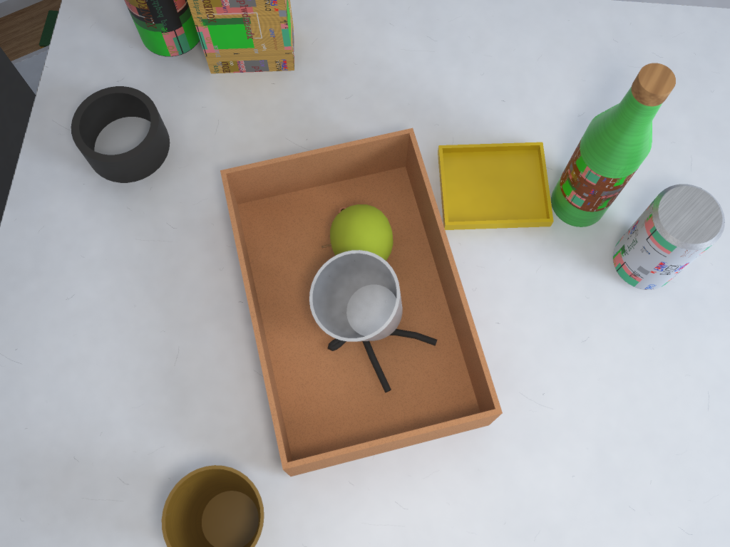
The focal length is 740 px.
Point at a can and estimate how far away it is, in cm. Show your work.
Position in the image: (669, 236)
Endpoints: (645, 211), (689, 263)
Span in the image = sqrt((689 - 645)^2 + (263 - 211)^2) = 68 px
Real span ≈ 6.6 cm
Distance = focal length * real span / span in the image = 740 * 6.6 / 68 = 71.8 cm
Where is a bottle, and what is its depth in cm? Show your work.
Position in the image: (612, 149)
Endpoints: (589, 125), (641, 162)
Span in the image = sqrt((641 - 589)^2 + (162 - 125)^2) = 64 px
Real span ≈ 5.8 cm
Distance = focal length * real span / span in the image = 740 * 5.8 / 64 = 67.1 cm
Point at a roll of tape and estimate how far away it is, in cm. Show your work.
Position in the image: (112, 110)
Endpoints: (98, 90), (142, 178)
Span in the image = sqrt((142 - 98)^2 + (178 - 90)^2) = 98 px
Real span ≈ 10.4 cm
Distance = focal length * real span / span in the image = 740 * 10.4 / 98 = 78.5 cm
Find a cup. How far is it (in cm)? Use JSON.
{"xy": [356, 297], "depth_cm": 75.5}
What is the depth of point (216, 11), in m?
0.767
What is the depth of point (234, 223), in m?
0.721
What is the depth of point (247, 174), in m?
0.751
